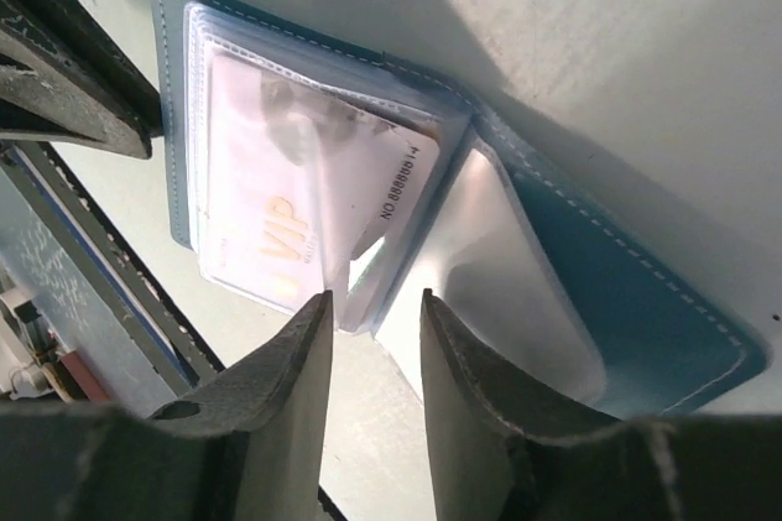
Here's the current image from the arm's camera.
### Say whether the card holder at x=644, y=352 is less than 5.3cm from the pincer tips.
No

